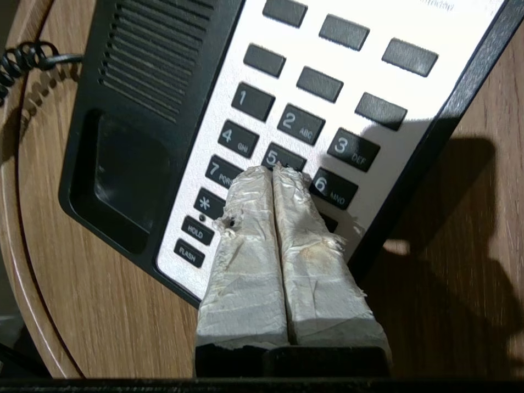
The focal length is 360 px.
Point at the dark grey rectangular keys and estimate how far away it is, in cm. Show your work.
Pixel: (301, 123)
Endpoints: (282, 115), (319, 133)
Span in pixels = √((319 − 282)² + (133 − 115)²) = 41 px
Real span ≈ 1.4 cm
Distance from the camera = focal length × real span / span in pixels = 360 × 1.4 / 41 = 12.3 cm
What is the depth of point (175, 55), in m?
0.14
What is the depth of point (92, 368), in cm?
23.7
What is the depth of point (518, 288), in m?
0.14
